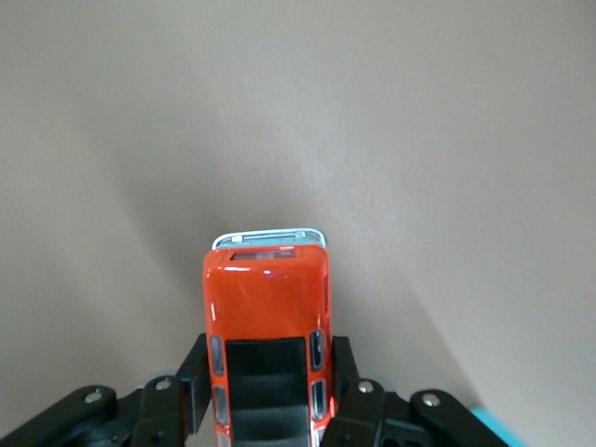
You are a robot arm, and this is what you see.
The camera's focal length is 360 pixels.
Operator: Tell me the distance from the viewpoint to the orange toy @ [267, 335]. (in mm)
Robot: 127
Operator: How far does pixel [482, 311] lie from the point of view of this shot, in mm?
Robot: 269
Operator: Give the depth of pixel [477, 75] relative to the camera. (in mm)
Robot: 257
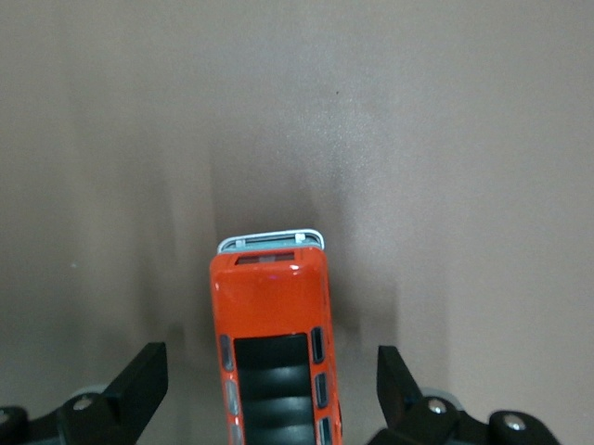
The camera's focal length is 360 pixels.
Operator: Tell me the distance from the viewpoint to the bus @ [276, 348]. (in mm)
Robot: 136
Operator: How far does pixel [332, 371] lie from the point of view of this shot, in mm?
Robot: 145
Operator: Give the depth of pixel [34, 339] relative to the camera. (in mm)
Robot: 183
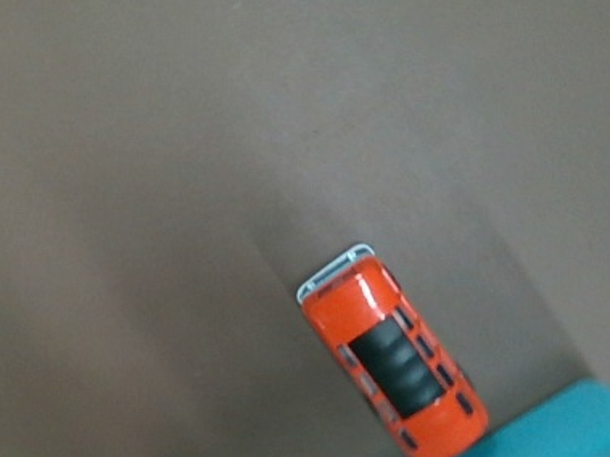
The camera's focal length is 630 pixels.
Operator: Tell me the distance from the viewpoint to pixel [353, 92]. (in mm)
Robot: 362
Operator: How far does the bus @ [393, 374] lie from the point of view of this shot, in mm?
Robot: 315
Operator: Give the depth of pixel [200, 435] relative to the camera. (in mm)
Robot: 371
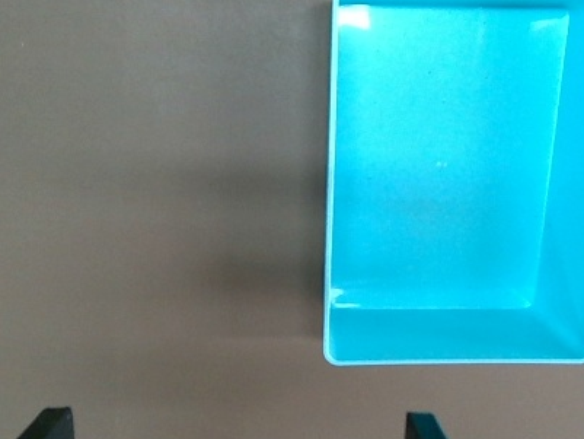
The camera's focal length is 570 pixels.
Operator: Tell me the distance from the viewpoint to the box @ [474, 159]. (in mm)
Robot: 550
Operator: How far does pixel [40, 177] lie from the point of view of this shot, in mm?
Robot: 539
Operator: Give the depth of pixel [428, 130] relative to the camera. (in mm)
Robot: 542
